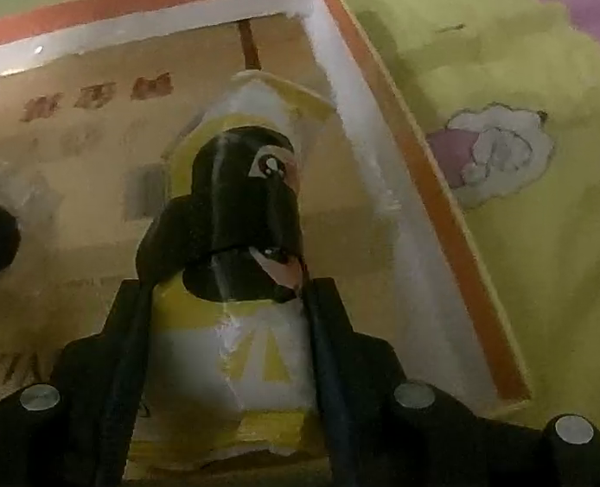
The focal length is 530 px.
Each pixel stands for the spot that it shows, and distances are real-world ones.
Operator: Can you measure the spot at pixel <342, 401> to the spot at pixel <169, 433>?
Robot: approx. 3.7 centimeters
Operator: Check whether the distance from the camera to the spot at pixel <392, 51> exceeds 10 centimeters.
Robot: yes
Operator: which one closer to camera, the spot at pixel <169, 433> or the spot at pixel <440, 36>?
Robot: the spot at pixel <169, 433>
